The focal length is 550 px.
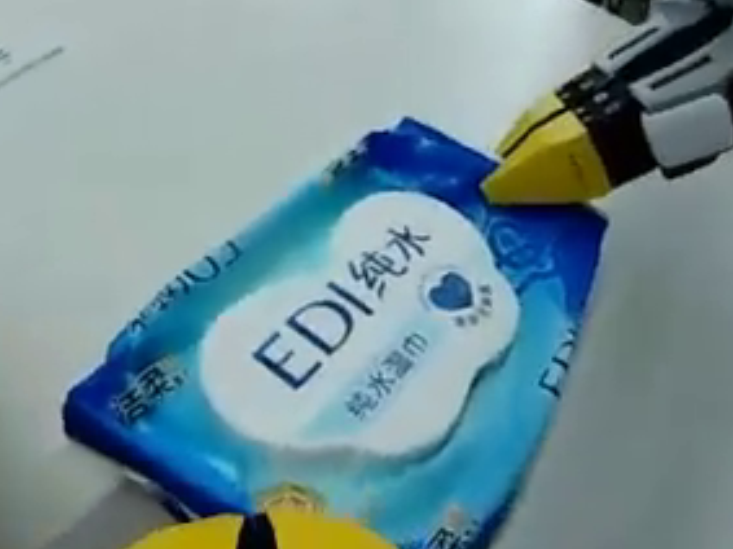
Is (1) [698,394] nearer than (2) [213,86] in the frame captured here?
Yes

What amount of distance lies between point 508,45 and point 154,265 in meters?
0.324

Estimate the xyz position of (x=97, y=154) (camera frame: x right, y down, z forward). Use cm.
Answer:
(-14.0, -6.5, 25.9)

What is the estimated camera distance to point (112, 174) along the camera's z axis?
0.251 metres

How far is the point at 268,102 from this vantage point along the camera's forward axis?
30.3 cm

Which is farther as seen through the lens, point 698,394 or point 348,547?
point 698,394

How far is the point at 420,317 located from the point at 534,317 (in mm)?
43

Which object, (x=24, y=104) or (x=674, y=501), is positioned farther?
(x=24, y=104)

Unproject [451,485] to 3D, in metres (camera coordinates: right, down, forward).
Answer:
(0.025, 0.057, 0.140)

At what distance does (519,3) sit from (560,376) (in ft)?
1.357

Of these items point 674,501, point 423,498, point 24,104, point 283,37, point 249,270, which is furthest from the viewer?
point 283,37

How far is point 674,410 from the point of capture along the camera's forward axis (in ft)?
0.728

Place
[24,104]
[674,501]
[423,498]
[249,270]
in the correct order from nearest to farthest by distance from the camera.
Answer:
1. [423,498]
2. [249,270]
3. [674,501]
4. [24,104]

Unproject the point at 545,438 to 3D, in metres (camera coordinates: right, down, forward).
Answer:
(0.073, 0.064, 0.204)

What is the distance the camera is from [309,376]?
0.148m

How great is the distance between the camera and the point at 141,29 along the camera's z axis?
34.1 centimetres

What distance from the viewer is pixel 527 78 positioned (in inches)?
14.55

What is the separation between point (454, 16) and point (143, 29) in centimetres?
24.6

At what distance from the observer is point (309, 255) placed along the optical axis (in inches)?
6.85

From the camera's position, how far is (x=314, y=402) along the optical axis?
0.473 feet

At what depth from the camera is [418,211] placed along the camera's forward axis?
0.194 metres

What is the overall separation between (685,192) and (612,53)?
173mm
